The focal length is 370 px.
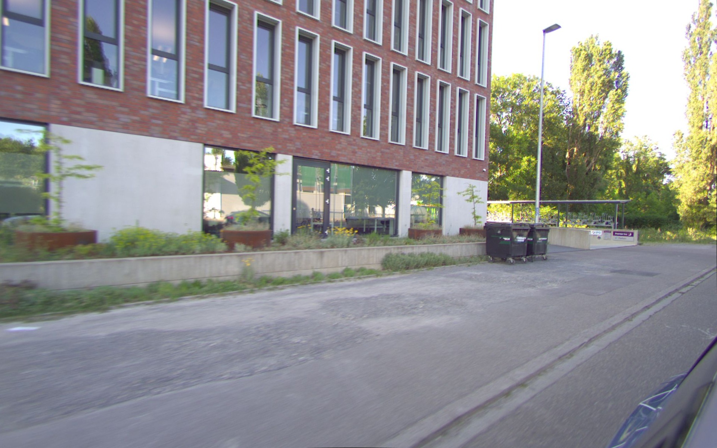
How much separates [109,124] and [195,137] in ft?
6.29

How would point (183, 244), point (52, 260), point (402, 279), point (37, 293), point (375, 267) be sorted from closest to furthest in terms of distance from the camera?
point (37, 293) → point (52, 260) → point (183, 244) → point (402, 279) → point (375, 267)

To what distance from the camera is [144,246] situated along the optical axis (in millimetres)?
6983

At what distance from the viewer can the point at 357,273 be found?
9.09m

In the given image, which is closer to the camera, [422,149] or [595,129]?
[422,149]

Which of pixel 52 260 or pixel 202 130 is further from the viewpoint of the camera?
pixel 202 130

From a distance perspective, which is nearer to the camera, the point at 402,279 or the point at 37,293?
the point at 37,293

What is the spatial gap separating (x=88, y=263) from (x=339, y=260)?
16.7 ft

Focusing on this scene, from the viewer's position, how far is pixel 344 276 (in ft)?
27.9

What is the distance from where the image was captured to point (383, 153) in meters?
13.9

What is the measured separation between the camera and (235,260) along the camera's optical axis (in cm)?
760

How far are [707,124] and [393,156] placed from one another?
51.8m

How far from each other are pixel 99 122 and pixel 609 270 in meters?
14.3

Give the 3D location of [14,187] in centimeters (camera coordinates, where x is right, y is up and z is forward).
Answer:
(-723, 66, 790)

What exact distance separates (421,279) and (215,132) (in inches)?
264

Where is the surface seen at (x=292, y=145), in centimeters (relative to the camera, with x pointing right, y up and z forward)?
(-192, 225, 1163)

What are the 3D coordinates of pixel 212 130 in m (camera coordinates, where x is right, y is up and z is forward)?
(-3.86, 2.34, 10.16)

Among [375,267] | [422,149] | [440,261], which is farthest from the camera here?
[422,149]

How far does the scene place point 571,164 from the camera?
5768cm

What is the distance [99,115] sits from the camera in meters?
8.61

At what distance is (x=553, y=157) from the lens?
2117 inches

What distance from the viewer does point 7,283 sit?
18.0ft

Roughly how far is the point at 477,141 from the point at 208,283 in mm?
14914
